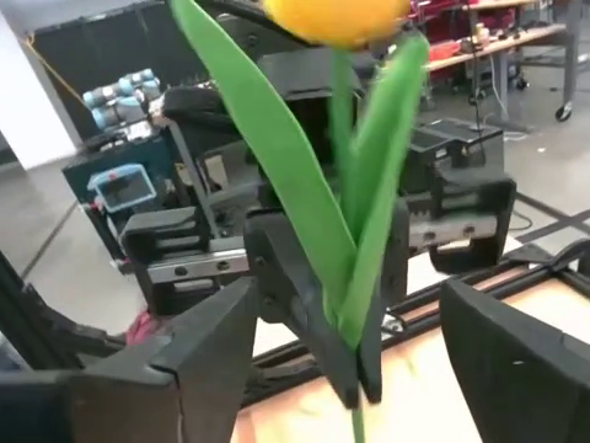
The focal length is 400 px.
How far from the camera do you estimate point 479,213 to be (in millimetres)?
189

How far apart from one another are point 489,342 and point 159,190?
2629mm

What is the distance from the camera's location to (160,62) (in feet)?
13.451

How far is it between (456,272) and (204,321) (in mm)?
162

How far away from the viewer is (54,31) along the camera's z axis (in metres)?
3.962

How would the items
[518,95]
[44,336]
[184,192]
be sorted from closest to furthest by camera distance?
[44,336], [184,192], [518,95]

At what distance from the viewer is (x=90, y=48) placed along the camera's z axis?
13.218ft

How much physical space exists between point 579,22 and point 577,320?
10.956ft

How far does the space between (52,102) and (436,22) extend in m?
4.383

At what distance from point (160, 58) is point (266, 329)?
4065 millimetres

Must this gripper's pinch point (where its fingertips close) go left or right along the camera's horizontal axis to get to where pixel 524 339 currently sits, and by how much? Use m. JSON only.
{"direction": "right", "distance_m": 0.025}

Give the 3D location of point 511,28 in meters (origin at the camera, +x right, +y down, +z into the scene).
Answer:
(1.716, -1.520, 3.034)

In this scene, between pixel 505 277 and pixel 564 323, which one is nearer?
pixel 564 323

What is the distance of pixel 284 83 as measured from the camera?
16.8cm

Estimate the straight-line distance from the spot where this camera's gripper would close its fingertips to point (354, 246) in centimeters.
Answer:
1.6

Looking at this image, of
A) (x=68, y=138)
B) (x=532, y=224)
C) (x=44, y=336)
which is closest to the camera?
(x=44, y=336)

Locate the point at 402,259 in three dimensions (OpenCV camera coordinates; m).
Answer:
(0.049, 0.017, 0.178)

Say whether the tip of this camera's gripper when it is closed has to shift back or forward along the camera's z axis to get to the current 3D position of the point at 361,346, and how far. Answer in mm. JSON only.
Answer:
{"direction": "forward", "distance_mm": 21}

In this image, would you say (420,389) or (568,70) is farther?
(568,70)

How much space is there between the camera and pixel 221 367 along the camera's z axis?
3.00 inches

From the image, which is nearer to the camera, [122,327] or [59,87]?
[122,327]

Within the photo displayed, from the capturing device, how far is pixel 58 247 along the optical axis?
3.518 meters

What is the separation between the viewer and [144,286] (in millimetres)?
191

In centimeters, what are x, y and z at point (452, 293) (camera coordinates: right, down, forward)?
(3.9, 1.8, 9.5)

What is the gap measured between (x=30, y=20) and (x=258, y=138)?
556.3cm

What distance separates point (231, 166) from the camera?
3.098 meters

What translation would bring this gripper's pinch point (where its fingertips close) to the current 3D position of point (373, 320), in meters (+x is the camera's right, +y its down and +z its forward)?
(0.011, 0.015, 0.026)
